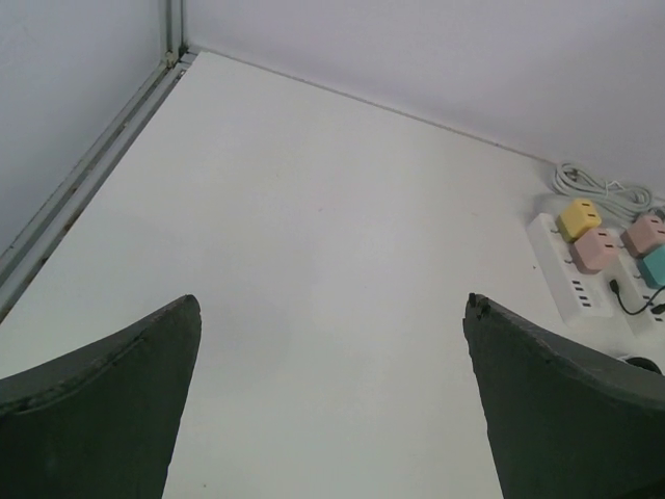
Estimate the true distance between the point at (578, 296) and the point at (55, 177). Reply in plain English. Estimated: 610 mm.
How far off is the point at (392, 301) from whoever took this picture? Reply in plain English. 490 mm or so.
please estimate depth for the point at (522, 283)
Reply in plain English. It's about 554 mm away.
Estimate how far from the lens the point at (339, 274) is. Reply in plain English. Approximately 494 mm.
how far away is the point at (78, 95) from the camera in this shot
Reply in plain English. Somewhere near 489 mm.
How far from the camera would you say the point at (644, 157) is? Reply in plain English. Close to 710 mm.
I need to know if the point at (578, 296) is closer than 1000 mm to the camera. Yes
